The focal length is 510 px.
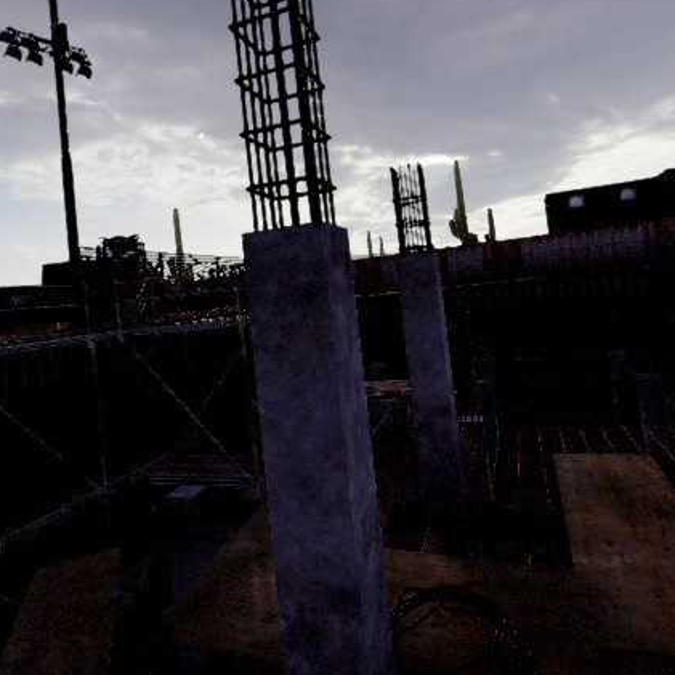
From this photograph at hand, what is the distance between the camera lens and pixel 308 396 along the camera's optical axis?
139 inches

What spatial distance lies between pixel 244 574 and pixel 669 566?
522cm

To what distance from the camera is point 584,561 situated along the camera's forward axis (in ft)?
22.4

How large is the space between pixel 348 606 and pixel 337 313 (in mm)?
1913

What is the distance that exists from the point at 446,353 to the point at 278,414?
5.27 meters

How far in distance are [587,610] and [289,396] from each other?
443 centimetres

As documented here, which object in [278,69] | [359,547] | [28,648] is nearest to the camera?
[278,69]

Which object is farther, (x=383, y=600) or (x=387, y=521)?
(x=387, y=521)

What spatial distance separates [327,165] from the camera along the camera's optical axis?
382 cm

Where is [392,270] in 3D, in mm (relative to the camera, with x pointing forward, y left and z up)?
(30656, -3321, 4237)

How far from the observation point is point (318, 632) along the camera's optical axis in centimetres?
372

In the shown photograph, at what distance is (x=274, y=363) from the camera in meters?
3.60

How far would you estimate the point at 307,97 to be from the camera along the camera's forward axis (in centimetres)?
351

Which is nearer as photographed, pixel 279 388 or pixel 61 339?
pixel 279 388

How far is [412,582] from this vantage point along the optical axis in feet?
21.9

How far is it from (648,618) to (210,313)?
19.6 meters

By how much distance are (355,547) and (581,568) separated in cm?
445

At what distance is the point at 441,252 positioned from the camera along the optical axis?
29.6 m

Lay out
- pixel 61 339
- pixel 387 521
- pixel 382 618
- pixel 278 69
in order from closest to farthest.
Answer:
1. pixel 278 69
2. pixel 382 618
3. pixel 387 521
4. pixel 61 339

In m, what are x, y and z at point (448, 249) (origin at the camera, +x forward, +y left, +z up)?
(29.43, -6.46, 5.28)

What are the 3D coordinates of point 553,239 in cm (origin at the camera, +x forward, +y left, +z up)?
(2756, -1179, 547)

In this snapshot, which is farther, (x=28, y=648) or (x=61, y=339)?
(x=61, y=339)

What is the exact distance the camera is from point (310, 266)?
343 centimetres
